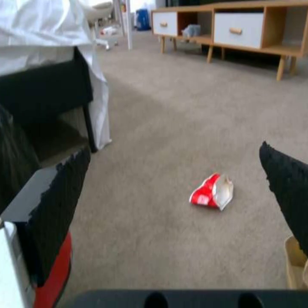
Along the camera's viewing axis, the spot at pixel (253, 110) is 120.5 cm out.
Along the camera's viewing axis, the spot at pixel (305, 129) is 99.7 cm out.
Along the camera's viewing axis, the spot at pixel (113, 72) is 218.4 cm out.
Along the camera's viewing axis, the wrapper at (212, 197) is 66.8 cm out.
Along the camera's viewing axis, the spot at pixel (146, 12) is 459.5 cm out.
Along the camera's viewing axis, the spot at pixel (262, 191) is 72.1 cm out.
